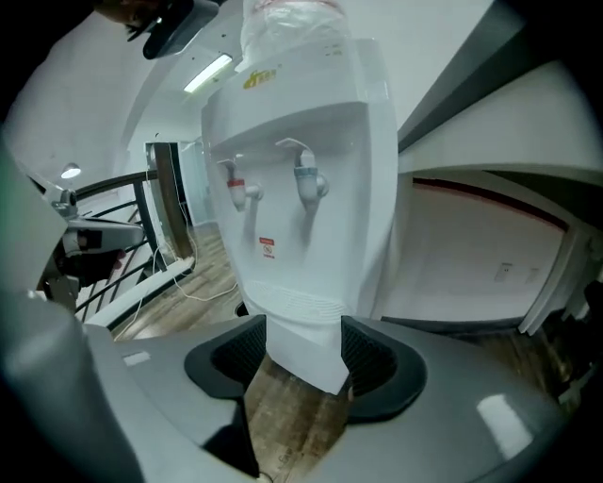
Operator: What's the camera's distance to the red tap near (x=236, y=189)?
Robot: Depth: 18cm.
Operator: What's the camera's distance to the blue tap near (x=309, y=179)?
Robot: Depth: 14cm.
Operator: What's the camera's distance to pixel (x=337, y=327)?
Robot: Depth: 22cm.
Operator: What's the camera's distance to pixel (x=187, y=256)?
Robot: Depth: 124cm.
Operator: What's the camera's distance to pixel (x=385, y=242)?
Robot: Depth: 15cm.
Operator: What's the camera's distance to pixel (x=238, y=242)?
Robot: Depth: 28cm.
